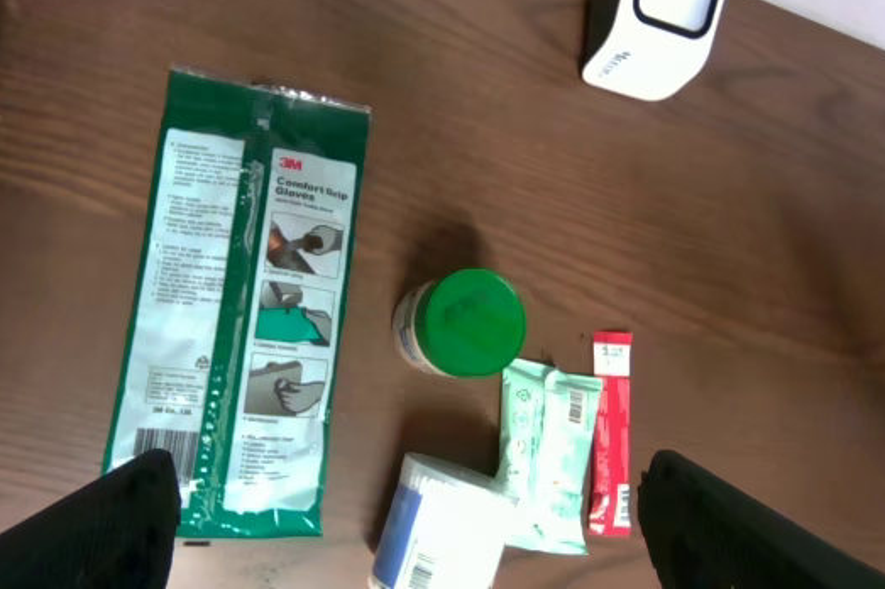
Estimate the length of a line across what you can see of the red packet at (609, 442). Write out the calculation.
Actual size ≈ 15.7 cm
Edge pixels: (609, 535), (611, 332)
Size in pixels = sqrt((611 - 609)^2 + (535 - 332)^2) = 203 px
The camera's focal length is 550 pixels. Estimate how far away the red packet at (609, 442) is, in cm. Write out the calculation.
Depth = focal length * actual size / size in pixels = 550 * 15.7 / 203 = 42.5 cm
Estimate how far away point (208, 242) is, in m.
0.363
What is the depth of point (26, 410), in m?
0.335
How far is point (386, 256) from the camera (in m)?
0.407
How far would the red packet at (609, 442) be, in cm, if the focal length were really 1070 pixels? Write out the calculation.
Depth = focal length * actual size / size in pixels = 1070 * 15.7 / 203 = 82.8 cm
